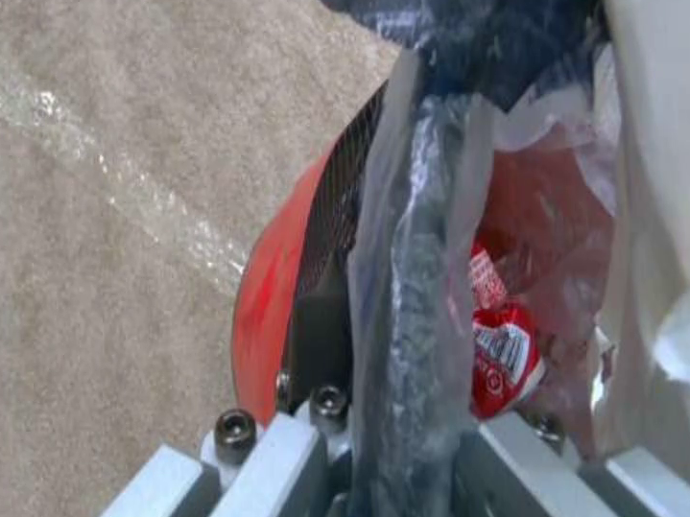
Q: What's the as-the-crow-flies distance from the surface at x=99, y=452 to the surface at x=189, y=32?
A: 0.335 m
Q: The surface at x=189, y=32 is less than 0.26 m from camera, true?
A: no
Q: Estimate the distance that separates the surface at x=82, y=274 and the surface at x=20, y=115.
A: 0.127 m
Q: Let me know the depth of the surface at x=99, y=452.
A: 0.346 m
